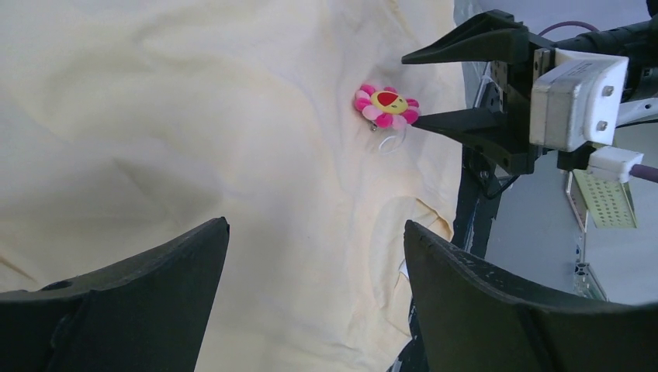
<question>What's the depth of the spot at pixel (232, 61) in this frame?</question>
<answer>It's 0.265 m away.</answer>
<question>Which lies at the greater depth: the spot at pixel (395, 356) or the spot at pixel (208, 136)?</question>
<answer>I'd go with the spot at pixel (395, 356).</answer>
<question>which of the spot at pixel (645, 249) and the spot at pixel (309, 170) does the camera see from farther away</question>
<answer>The spot at pixel (645, 249) is deeper.</answer>
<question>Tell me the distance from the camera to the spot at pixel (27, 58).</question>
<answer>Looks like 0.183 m.</answer>
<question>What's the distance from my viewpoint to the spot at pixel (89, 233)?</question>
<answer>Its depth is about 0.188 m.</answer>
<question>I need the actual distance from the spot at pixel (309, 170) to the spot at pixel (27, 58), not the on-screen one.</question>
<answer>Somewhere around 0.196 m.</answer>
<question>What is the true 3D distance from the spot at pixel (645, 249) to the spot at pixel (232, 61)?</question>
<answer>Around 1.763 m.</answer>
